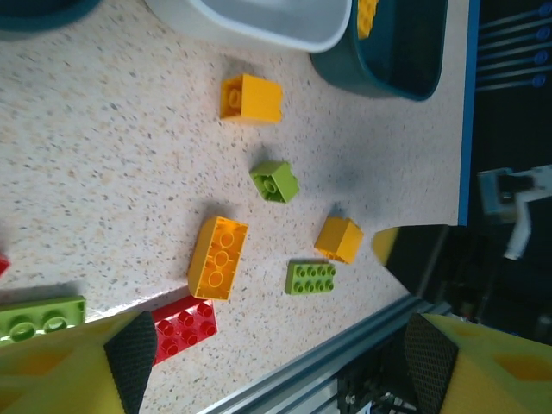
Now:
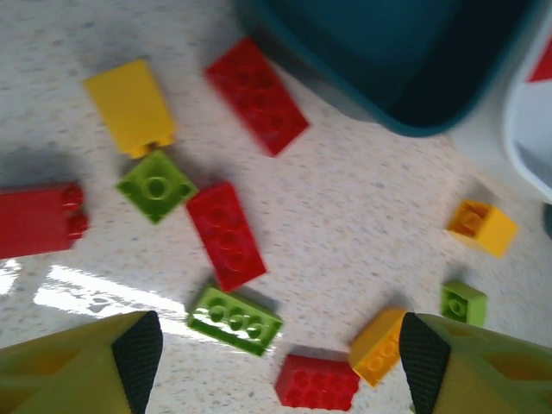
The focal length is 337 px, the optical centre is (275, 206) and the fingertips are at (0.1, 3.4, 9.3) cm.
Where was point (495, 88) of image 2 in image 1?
out of view
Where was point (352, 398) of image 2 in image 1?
[213, 320]
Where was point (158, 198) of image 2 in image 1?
out of view
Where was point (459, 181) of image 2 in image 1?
[208, 64]
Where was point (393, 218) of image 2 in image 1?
[155, 134]
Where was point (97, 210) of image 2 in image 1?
out of view
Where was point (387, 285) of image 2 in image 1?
[193, 202]
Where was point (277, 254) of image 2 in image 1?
[30, 237]
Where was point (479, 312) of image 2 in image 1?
[288, 180]
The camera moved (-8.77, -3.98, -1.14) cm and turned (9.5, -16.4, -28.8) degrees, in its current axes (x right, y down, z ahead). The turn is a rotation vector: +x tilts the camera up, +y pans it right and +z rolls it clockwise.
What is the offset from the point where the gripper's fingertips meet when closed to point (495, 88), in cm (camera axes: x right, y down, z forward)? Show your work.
Match in image 1: out of view, so can't triangulate
Estimated depth ≈ 21.3 cm
Right of the camera ≈ 14.1 cm
Down from the camera ≈ -7.6 cm
From the fingertips = (right, down, depth) - fingertips = (14.1, -7.6, 21.3) - (0.1, 3.4, 9.3) = (14.0, -11.0, 12.0) cm
Between the fingers? no
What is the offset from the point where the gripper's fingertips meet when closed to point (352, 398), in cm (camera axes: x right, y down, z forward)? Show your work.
Match in image 1: (213, 320)
Lens distortion: small
Without the rotation = (213, 320) rotated by (-9.5, 16.4, 28.8) degrees = (243, 357)
Parallax in x = 243 - 352 = -109 px
Pixels from centre = 243 - 275 = -32 px
Depth = (focal length · move right - pixels from centre · move ahead) / parallax = (337 · (-8.77) - (-32) · (-1.14)) / (-109) = (-2955.49 - 36.48) / (-109) = -2991.97 / (-109) = 27.4 cm
Right of the camera = (x - centre x) · depth / focal length = (352 - 275) · 27.4 / 337 = 6.3 cm
Down from the camera = (y - centre y) · depth / focal length = (398 - 206) · 27.4 / 337 = 15.6 cm
From the fingertips = (right, down, depth) - fingertips = (6.3, 15.6, 27.4) - (0.1, 3.4, 9.3) = (6.2, 12.2, 18.1) cm
Between the fingers? no
